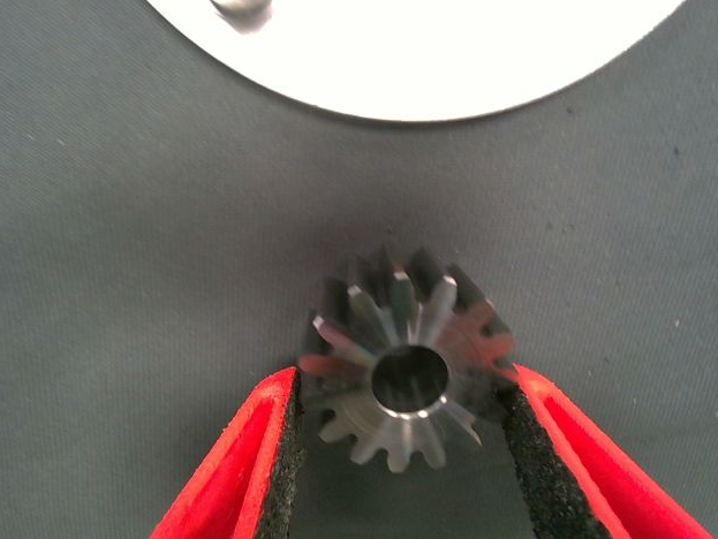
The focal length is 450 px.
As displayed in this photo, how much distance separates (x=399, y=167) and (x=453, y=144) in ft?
0.042

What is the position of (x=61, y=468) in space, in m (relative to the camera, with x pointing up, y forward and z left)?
(-0.052, 0.115, 0.078)

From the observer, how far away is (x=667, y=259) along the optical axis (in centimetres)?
10.6

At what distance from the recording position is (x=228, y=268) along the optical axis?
0.103 metres

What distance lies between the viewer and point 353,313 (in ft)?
0.267

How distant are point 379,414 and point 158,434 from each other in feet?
0.211

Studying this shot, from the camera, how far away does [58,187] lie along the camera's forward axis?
0.316ft

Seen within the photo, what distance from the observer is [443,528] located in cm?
12.3

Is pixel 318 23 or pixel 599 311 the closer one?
pixel 318 23

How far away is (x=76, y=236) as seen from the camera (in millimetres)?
99

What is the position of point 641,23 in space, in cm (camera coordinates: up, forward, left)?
(4.8, 8.7, -5.5)

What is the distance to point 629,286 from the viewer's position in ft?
0.352

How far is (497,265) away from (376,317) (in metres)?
0.039

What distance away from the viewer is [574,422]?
0.074 metres

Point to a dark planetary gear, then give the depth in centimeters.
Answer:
[407, 362], 8.7 centimeters

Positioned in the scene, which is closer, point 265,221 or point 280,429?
point 280,429

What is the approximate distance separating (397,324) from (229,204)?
0.047m

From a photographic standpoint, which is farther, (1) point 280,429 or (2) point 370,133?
(2) point 370,133
